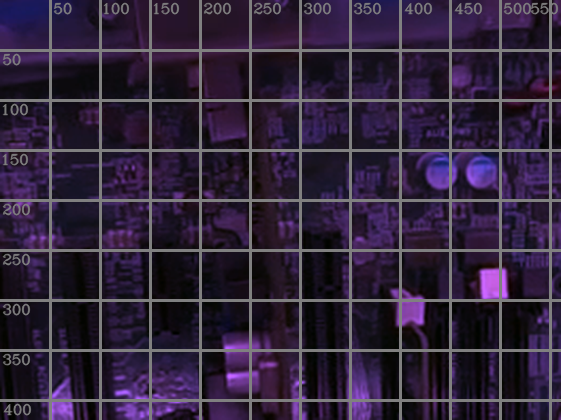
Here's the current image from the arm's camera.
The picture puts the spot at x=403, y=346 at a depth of 20.9 cm.
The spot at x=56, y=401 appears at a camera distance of 21.9 cm.
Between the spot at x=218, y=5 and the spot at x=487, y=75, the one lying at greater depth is the spot at x=487, y=75.
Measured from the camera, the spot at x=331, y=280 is 21.2 cm away.
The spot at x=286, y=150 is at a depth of 21.4 cm.
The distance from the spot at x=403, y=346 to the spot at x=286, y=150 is 5.6 cm.
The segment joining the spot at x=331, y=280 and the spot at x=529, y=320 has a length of 5.5 cm.
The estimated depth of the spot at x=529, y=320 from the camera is 22.5 cm.
